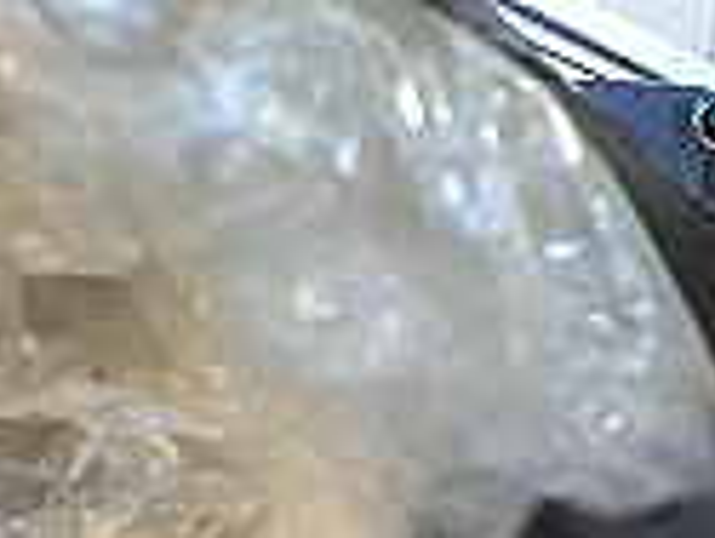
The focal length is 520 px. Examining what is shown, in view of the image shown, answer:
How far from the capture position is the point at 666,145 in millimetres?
560

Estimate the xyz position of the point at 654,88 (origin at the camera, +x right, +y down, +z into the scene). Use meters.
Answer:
(0.333, -0.202, 0.564)

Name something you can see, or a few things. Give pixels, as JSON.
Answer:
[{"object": "trash bag", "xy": [374, 271]}]

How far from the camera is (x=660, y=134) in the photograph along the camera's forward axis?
562 mm

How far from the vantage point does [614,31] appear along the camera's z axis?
0.92m

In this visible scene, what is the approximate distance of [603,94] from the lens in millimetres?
552

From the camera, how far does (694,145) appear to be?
56.8 cm

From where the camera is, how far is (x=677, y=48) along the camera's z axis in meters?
0.96

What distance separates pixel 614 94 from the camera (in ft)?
1.82

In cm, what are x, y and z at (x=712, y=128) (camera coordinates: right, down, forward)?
(40.3, -16.0, 56.9)

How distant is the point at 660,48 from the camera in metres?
0.95
